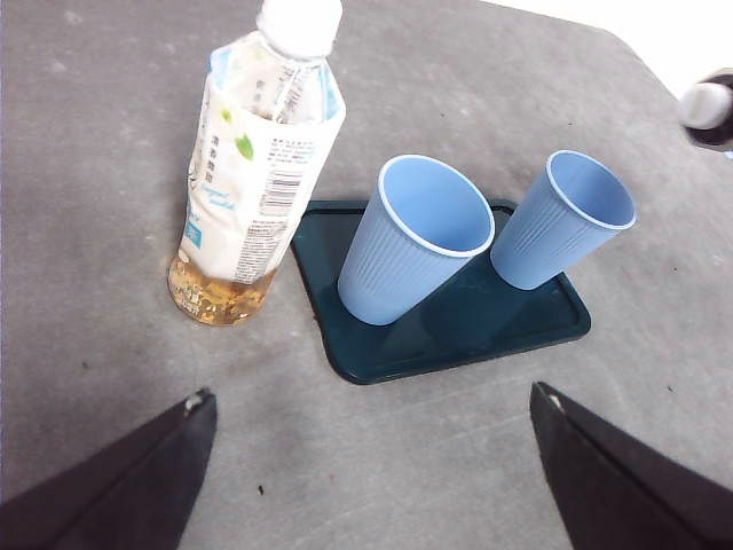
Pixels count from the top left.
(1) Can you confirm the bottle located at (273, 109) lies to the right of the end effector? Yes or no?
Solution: No
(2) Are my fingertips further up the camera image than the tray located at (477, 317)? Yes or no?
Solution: No
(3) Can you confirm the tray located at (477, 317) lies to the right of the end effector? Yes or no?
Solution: Yes
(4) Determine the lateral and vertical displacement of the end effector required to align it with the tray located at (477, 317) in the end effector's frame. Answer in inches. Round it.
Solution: 3 to the right, 5 down
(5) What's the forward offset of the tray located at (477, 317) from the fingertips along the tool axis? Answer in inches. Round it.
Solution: 12
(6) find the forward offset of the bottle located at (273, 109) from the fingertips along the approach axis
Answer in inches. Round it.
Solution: 5
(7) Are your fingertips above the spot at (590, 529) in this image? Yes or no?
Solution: Yes
